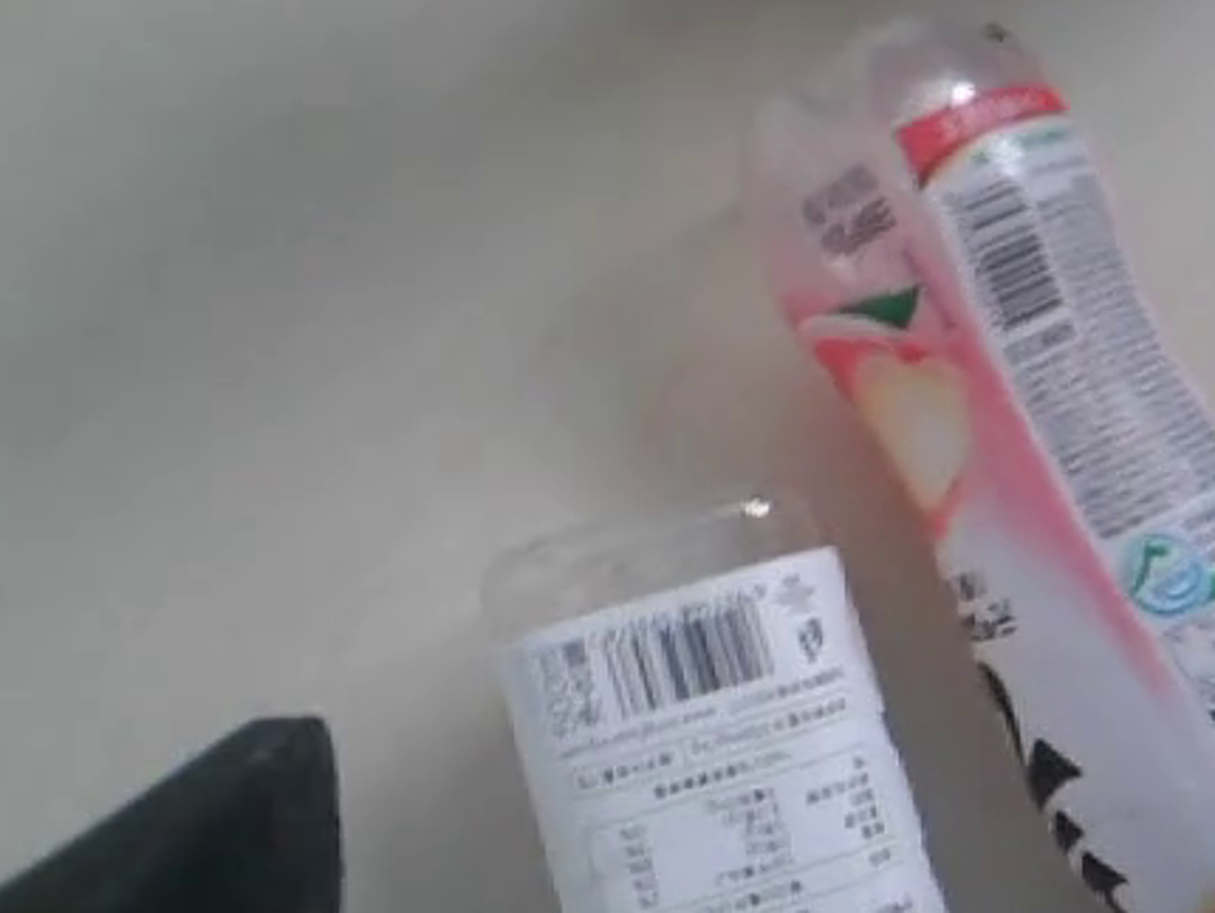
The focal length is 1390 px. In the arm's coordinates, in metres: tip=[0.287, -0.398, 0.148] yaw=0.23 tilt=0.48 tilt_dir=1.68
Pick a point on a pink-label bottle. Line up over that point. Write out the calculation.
Pink-label bottle: at (1080, 448)
Where the gripper would land: (763, 728)
Gap right in the picture ≈ 0.052 m
Gap up in the picture ≈ 0.045 m
Picture right, in the arm's axes = (cos(yaw), sin(yaw)) = (cos(0.23), sin(0.23)) = (0.974, 0.228)
Picture up, in the arm's axes = (-sin(yaw), cos(yaw)) = (-0.228, 0.974)
Move = gap right × picture right + gap up × picture up = 0.052 × (0.974, 0.228) + 0.045 × (-0.228, 0.974) = (0.040, 0.056) m
Goal = tip + move = (0.287, -0.398) + (0.040, 0.056) = (0.327, -0.342) m
Length of the move = √(0.040² + 0.056²) = 0.069 m
Already lined up (within 0.02 m)? 0.069 ≥ 0.02, so no
